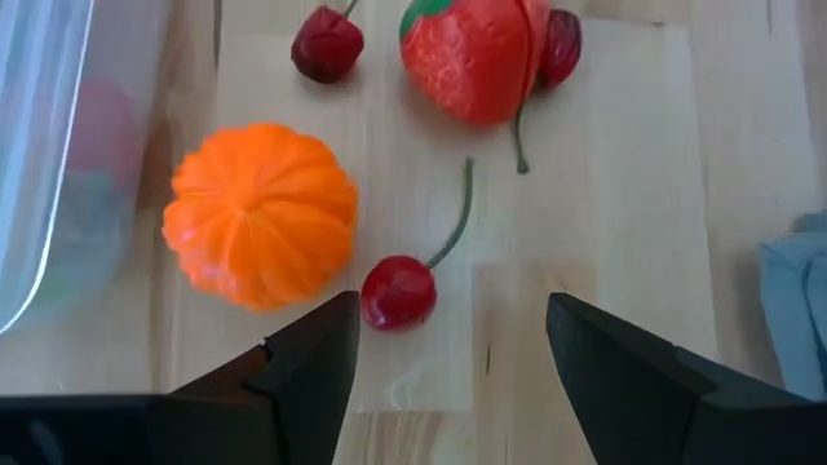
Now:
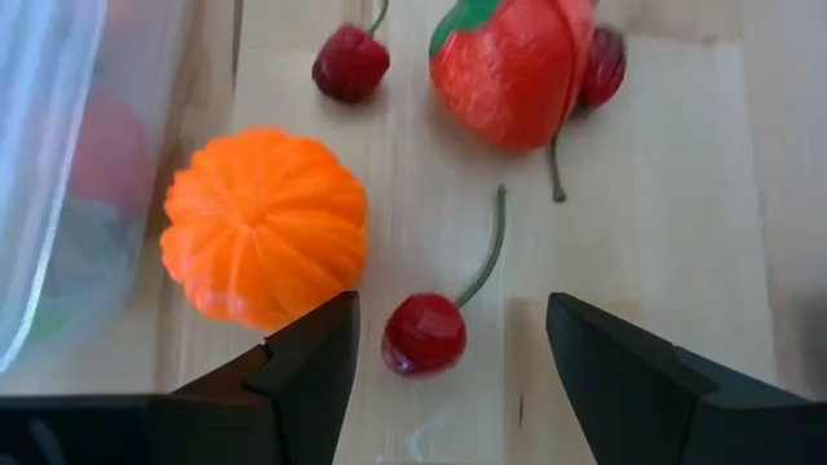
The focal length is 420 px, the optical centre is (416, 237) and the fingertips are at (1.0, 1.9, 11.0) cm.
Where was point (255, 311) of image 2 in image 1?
[245, 290]
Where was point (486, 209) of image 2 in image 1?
[455, 180]
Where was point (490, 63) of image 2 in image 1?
[454, 44]
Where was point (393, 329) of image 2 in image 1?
[369, 289]
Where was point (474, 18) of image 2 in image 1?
[439, 2]
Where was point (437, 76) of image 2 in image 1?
[407, 57]
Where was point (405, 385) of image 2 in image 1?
[381, 339]
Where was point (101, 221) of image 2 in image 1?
[98, 192]
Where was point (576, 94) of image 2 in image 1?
[536, 73]
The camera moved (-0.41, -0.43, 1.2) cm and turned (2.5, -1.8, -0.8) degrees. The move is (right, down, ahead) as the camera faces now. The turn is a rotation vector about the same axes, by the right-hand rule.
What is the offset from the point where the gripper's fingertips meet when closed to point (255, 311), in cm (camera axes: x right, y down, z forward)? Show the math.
Match in image 1: (245, 290)
Lens distortion: small
Corrected for the turn = (245, 290) rotated by (-2.5, 1.8, 0.8) degrees = (258, 306)
Shift in y = 306 - 311 = -5 px, too small to triangulate
Estimated depth ≈ 9.6 cm
Right of the camera = (x - centre x) × depth / focal length = (255 - 416) × 9.6 / 420 = -3.7 cm
Down from the camera = (y - centre y) × depth / focal length = (311 - 237) × 9.6 / 420 = 1.7 cm
Offset = (right, down, depth) - fingertips = (-3.7, 1.7, 9.6) - (1.0, 1.9, 11.0) = (-4.7, -0.2, -1.4) cm
If I closed now, would that point be between the fingertips? maybe
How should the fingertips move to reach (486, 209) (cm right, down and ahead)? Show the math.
Match in image 1: (455, 180)
Lens distortion: small
Corrected for the turn = (455, 180) rotated by (-2.5, 1.8, 0.8) degrees = (469, 199)
Shift in x = 469 - 486 = -17 px
Pixels from centre = 469 - 416 = 53 px
Depth = (focal length × move right - pixels from centre × move ahead) / shift = (420 × (-0.41) - 53 × 1.2) / (-17) = (-172.2 - 63.6) / (-17) = -235.8 / (-17) = 13.9 cm
Right of the camera = (x - centre x) × depth / focal length = (486 - 416) × 13.9 / 420 = 2.3 cm
Down from the camera = (y - centre y) × depth / focal length = (209 - 237) × 13.9 / 420 = -0.9 cm
Offset = (right, down, depth) - fingertips = (2.3, -0.9, 13.9) - (1.0, 1.9, 11.0) = (1.3, -2.8, 2.9) cm
If I closed now, would that point be between the fingertips? no
